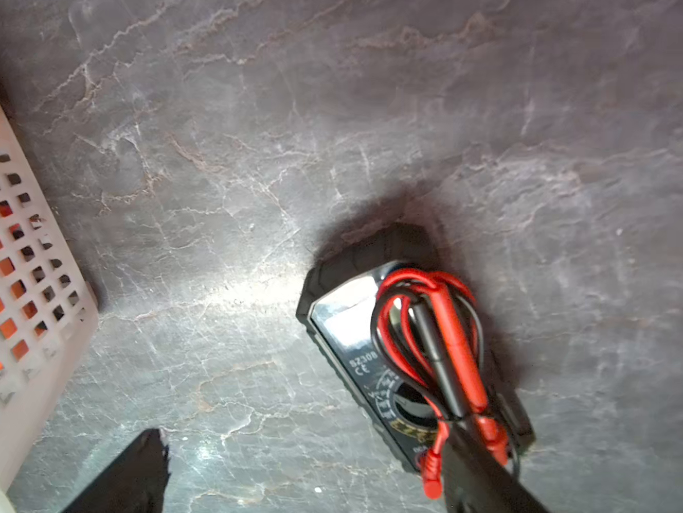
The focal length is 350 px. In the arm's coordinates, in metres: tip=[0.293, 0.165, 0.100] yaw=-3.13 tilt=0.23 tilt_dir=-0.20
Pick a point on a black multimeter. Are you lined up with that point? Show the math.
Black multimeter: at (351, 332)
Where the gripper would land: (333, 321)
Gap right in the image ≈ 0.008 m
Gap up in the image ≈ -0.003 m
Image right, in the arm's axes = (cos(yaw), sin(yaw)) = (cos(-3.13), sin(-3.13)) = (-1.000, -0.012)
Image up, in the arm's axes = (-sin(yaw), cos(yaw)) = (0.012, -1.000)
Move = gap right × image right + gap up × image up = 0.008 × (-1.000, -0.012) + (-0.003) × (0.012, -1.000) = (-0.008, 0.003) m
Goal = tip + move = (0.293, 0.165) + (-0.008, 0.003) = (0.285, 0.168) m
Distance to move = √((-0.008)² + 0.003²) = 0.009 m
Lined up (within 0.02 m)? 0.009 < 0.02, so yes
